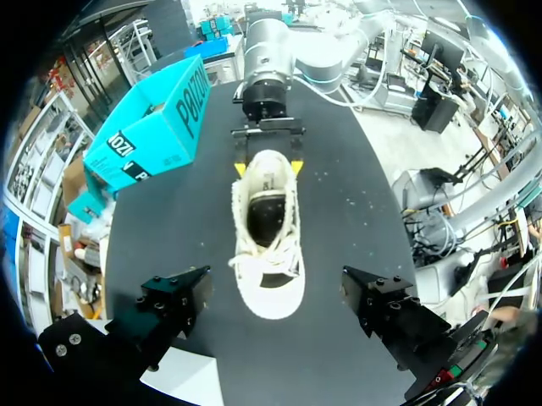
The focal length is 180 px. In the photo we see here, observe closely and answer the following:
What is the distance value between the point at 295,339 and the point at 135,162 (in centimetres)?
46.7

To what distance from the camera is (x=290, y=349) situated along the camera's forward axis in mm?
210

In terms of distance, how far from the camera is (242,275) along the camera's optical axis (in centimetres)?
18.9

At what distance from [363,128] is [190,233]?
1.717 metres

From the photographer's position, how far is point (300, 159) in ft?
0.984

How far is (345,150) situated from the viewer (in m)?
0.361

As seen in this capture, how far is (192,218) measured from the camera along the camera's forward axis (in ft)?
1.010

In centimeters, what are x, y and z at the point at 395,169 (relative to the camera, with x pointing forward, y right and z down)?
(123.5, 100.7, -32.2)

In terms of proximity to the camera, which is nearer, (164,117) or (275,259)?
(275,259)

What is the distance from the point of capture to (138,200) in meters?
0.332

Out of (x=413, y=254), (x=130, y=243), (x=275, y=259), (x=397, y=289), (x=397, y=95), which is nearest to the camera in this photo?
(x=397, y=289)

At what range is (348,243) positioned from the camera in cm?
27.8

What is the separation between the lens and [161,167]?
0.347 meters

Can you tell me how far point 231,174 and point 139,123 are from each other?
0.712 feet

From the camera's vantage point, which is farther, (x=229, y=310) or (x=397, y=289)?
(x=229, y=310)

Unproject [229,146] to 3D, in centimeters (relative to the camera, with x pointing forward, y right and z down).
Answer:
(37.6, -10.3, -13.7)

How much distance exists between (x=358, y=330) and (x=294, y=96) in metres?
0.587

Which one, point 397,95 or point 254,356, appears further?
point 397,95

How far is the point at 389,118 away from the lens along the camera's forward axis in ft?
5.014

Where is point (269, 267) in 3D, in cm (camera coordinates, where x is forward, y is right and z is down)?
(18.9, -0.7, 6.6)

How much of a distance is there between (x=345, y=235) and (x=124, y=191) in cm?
52.6

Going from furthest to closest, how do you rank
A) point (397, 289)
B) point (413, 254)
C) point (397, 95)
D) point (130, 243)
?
point (397, 95)
point (413, 254)
point (130, 243)
point (397, 289)

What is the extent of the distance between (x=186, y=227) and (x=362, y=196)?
0.336 meters
